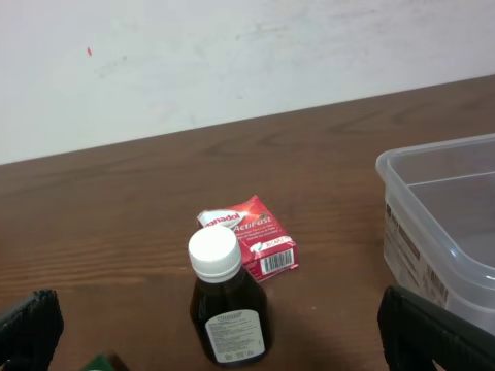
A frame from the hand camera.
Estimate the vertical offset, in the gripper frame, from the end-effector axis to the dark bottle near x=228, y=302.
3.3 in down.
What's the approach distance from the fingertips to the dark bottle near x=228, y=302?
~3.3 in.
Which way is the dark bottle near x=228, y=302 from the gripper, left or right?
Right.
